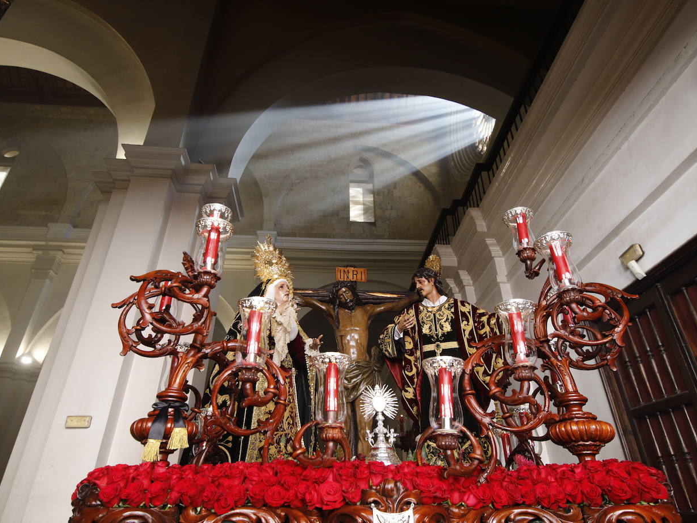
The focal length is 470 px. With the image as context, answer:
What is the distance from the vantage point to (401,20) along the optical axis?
23.5 ft

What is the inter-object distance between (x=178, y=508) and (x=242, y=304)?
0.88m

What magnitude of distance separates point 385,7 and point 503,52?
190 centimetres

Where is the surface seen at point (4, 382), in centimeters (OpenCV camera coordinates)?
(-660, 233, 918)

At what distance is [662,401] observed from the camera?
3392 mm

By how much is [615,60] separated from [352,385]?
3451 millimetres

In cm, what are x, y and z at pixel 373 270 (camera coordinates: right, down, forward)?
(58, 22, 1088)

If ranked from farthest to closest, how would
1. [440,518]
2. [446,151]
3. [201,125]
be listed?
1. [446,151]
2. [201,125]
3. [440,518]

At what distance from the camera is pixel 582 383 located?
14.2 ft

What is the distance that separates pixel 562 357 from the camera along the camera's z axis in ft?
7.22

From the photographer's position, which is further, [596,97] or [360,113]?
[360,113]

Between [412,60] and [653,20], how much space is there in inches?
175

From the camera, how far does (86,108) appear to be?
41.1ft

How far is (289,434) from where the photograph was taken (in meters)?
3.93

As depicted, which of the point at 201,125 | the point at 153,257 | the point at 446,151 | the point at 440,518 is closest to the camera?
the point at 440,518

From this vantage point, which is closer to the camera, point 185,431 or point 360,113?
point 185,431

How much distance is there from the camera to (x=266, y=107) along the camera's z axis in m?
6.38

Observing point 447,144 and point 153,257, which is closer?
point 153,257

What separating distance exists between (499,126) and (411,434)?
594 centimetres

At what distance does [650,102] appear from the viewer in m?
3.37

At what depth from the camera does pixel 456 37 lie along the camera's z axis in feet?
23.6

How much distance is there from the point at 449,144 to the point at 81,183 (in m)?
9.32

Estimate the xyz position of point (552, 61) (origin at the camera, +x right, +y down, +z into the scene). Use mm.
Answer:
(2316, -2273, 5360)
